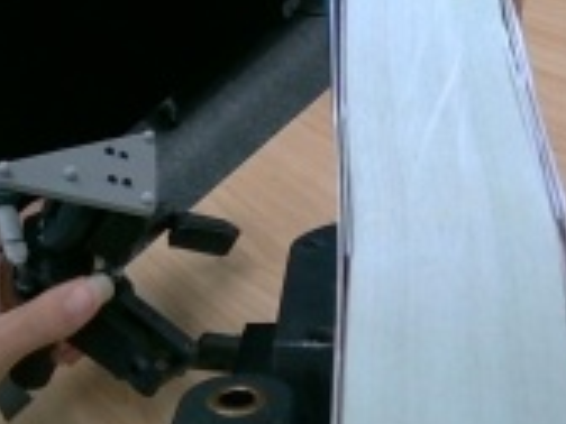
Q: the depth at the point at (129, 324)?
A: 37.9 cm.
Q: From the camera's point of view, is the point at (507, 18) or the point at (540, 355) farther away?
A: It would be the point at (507, 18).
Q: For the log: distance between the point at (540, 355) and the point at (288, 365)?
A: Close to 2.7 cm.
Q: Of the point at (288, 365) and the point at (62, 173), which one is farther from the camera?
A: Probably the point at (62, 173).
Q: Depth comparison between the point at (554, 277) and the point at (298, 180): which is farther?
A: That would be the point at (298, 180).
